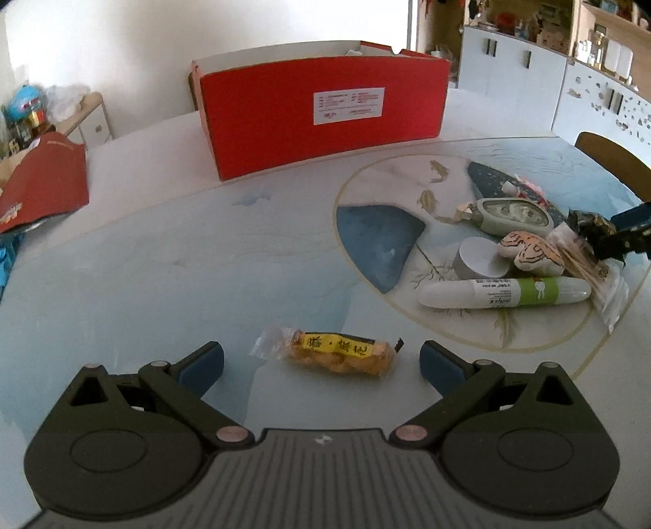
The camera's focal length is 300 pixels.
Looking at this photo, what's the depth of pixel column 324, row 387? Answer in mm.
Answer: 145 millimetres, roughly.
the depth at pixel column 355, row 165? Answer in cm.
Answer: I'd estimate 29.2 centimetres.
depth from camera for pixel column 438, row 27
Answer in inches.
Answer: I'd say 82.8 inches.
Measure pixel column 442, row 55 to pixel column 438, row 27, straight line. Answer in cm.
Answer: Around 35.3 centimetres.
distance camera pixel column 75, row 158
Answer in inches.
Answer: 13.0 inches or so.
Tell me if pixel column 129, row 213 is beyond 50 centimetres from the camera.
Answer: no
